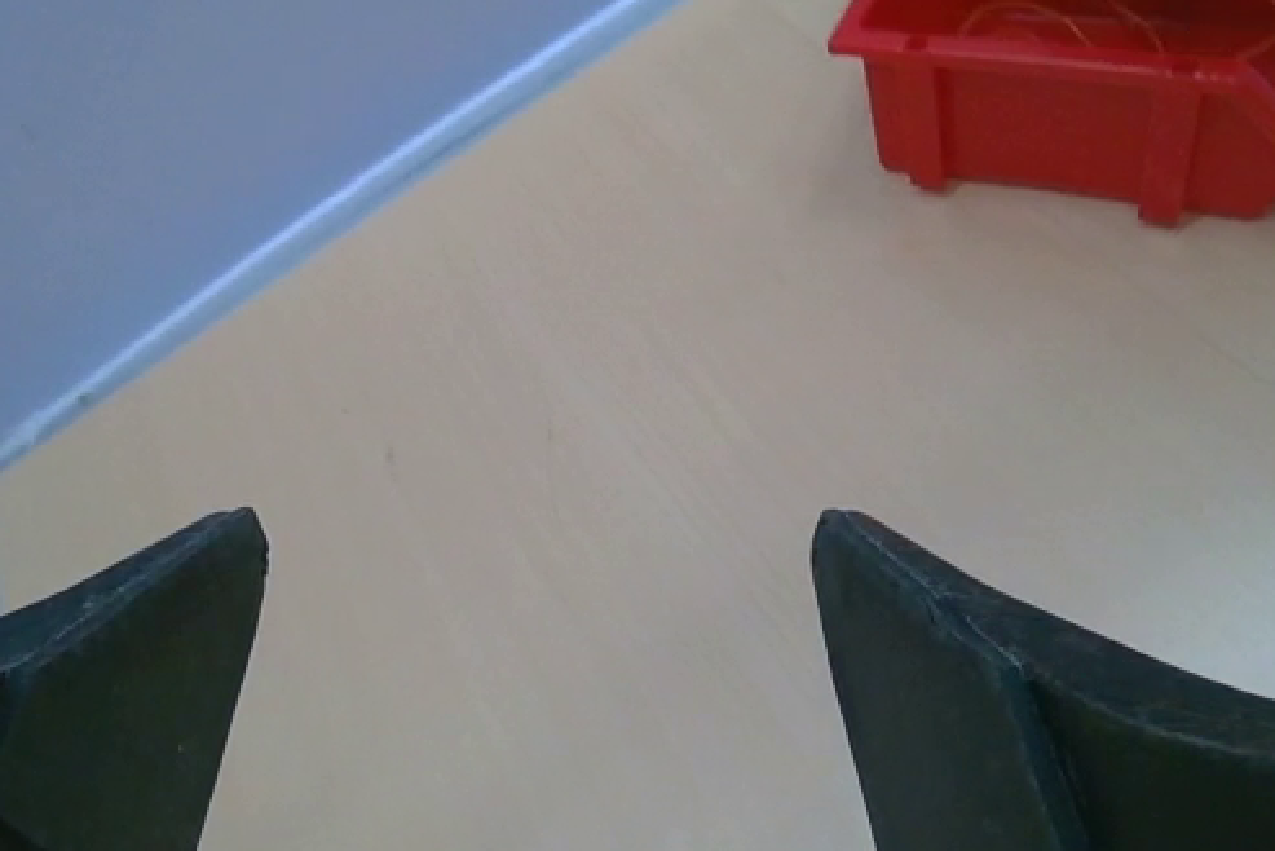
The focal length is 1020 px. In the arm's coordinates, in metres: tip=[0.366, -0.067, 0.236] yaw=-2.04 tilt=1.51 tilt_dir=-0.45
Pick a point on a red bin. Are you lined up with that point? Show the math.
Red bin: at (1157, 112)
Spot straight below the gripper: (819, 845)
Error right in the image ≈ 0.157 m
Error up in the image ≈ 0.205 m
Image right, in the arm's axes = (cos(yaw), sin(yaw)) = (cos(-2.04), sin(-2.04)) = (-0.452, -0.892)
Image up, in the arm's axes = (-sin(yaw), cos(yaw)) = (0.892, -0.452)
Move = error right * image right + error up * image up = 0.157 * (-0.452, -0.892) + 0.205 * (0.892, -0.452) = (0.112, -0.233) m
Target = tip + move = (0.366, -0.067) + (0.112, -0.233) = (0.478, -0.300) m
Length of the move = sqrt(0.112^2 + (-0.233)^2) = 0.259 m
Lined up (within 0.02 m)? 0.259 >= 0.02, so no
